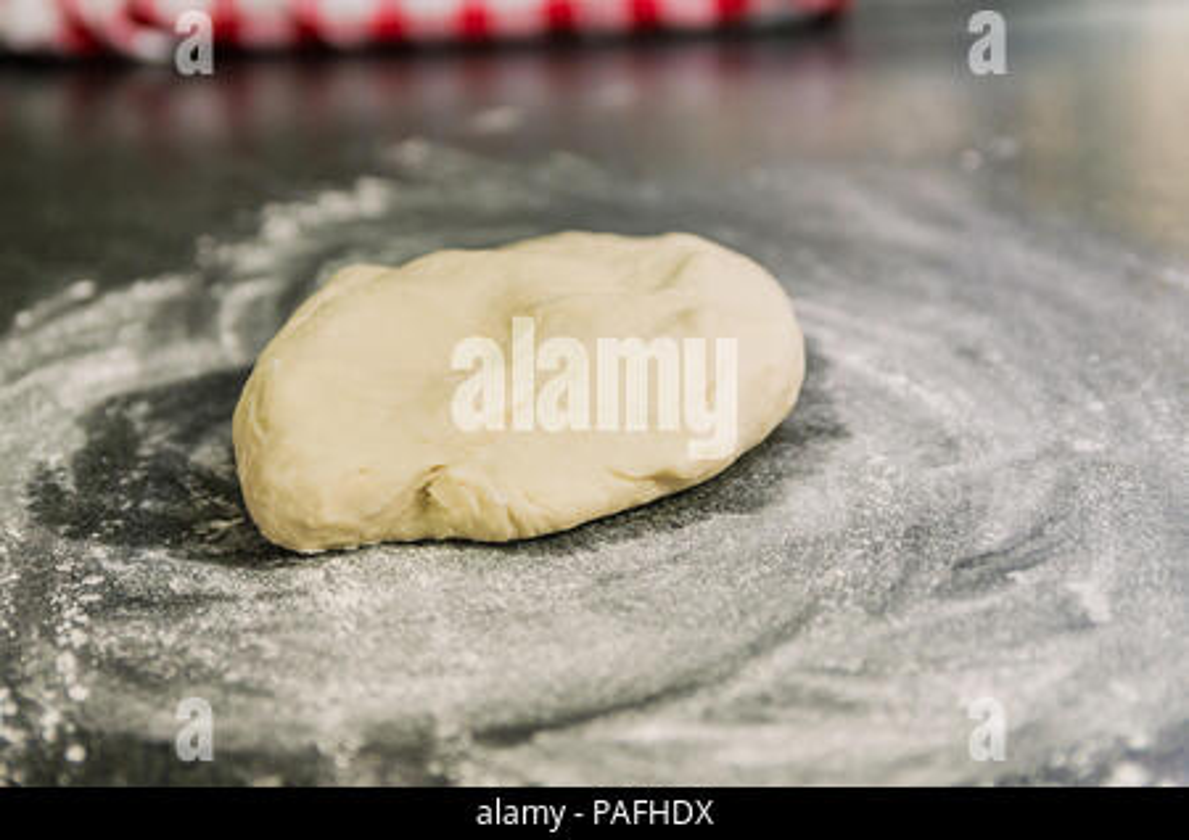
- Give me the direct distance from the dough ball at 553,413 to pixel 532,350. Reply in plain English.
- Straight line: 3.1 cm.
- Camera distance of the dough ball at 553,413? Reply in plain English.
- The depth is 67.7 cm.
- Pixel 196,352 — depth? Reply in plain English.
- 79.8 cm from the camera.
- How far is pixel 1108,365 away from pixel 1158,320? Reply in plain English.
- ~4.6 cm
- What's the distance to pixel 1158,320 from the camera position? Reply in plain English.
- Depth: 79.2 cm.
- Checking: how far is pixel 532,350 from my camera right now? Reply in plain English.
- Roughly 69.8 cm from the viewpoint.
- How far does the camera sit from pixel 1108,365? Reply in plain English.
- It's about 76.1 cm away.
